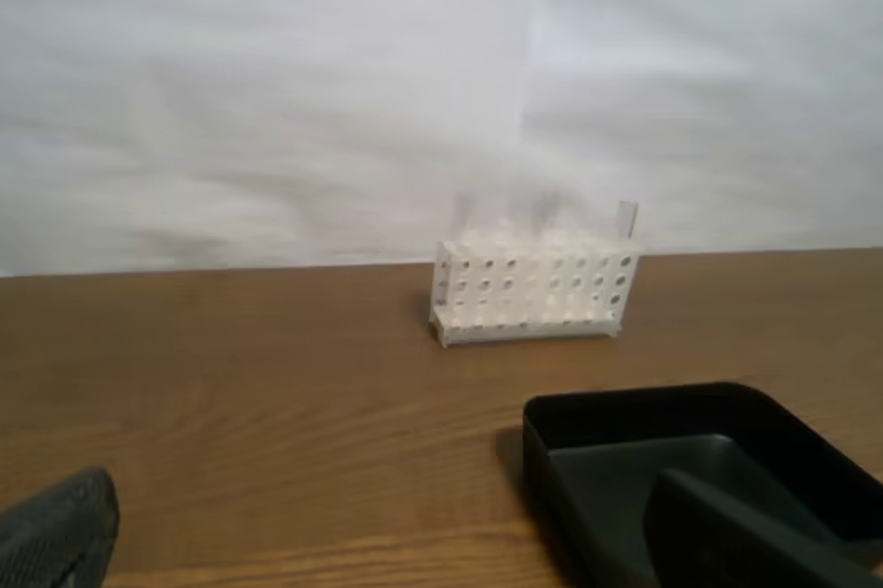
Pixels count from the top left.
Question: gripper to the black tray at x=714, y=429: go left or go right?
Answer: Going by the photo, right.

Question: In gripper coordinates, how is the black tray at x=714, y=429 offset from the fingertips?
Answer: Go 238 millimetres to the right, 182 millimetres down and 247 millimetres forward.

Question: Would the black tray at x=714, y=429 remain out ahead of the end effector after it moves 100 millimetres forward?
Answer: yes

